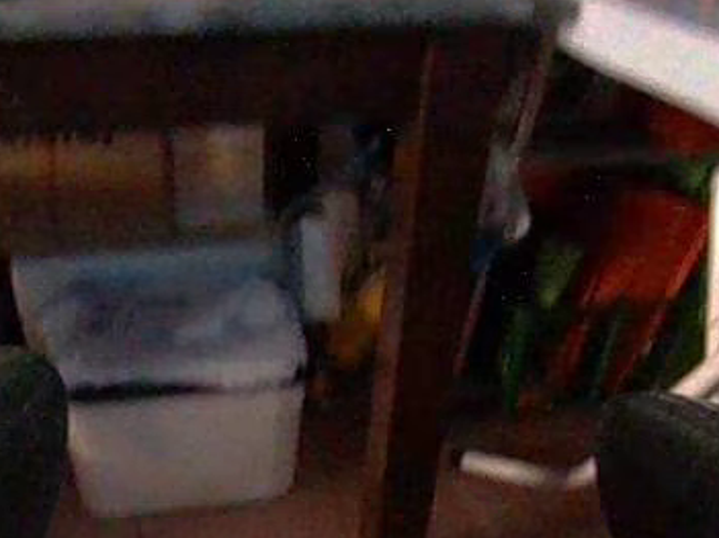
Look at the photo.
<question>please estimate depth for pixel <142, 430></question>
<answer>96.9cm.</answer>
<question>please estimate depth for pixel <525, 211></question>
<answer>97.9cm.</answer>
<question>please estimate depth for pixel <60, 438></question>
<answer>9.5cm.</answer>
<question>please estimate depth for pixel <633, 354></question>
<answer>119.6cm.</answer>
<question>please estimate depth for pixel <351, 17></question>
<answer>56.9cm.</answer>
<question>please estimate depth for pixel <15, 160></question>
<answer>101.4cm.</answer>
